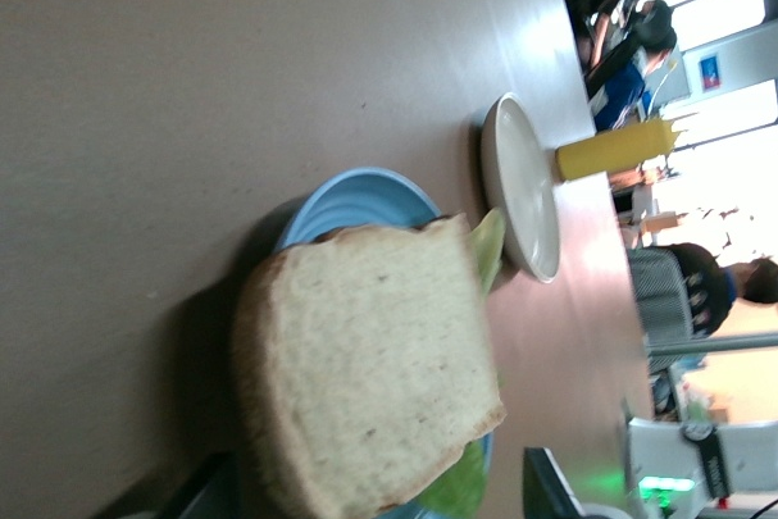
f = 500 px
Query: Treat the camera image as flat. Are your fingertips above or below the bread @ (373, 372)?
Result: Below.
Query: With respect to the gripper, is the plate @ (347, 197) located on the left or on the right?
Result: Left.
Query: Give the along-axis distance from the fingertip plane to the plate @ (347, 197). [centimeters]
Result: 10.1cm.
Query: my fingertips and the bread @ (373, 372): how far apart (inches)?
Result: 1.3in.
